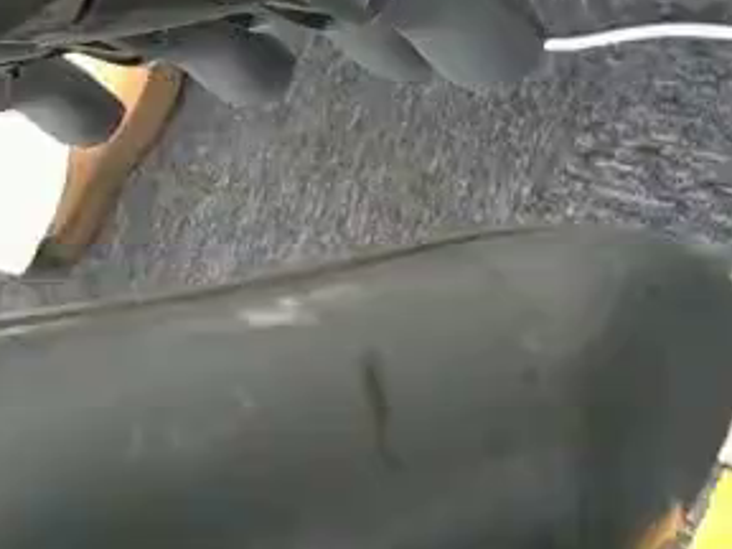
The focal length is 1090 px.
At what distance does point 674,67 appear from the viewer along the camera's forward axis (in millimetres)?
720

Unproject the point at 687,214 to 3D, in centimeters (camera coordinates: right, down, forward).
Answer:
(18.9, -3.5, 68.3)

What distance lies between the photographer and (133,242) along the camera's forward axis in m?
0.961

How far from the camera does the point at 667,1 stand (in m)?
0.738

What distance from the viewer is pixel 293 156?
0.887 m

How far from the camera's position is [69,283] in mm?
996

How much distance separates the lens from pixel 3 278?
105.5 cm

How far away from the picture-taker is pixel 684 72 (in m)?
0.713

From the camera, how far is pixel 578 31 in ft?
2.529

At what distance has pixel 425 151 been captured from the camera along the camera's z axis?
811 millimetres
